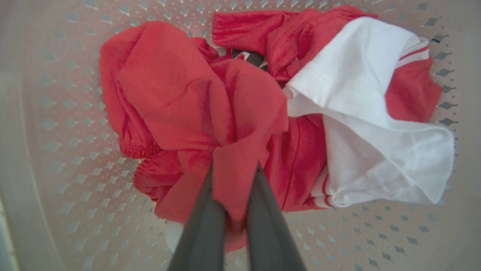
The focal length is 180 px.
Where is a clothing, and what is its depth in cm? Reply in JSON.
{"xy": [391, 154], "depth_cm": 9.3}
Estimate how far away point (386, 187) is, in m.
0.098
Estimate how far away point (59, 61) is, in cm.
10.2
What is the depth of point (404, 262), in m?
0.126
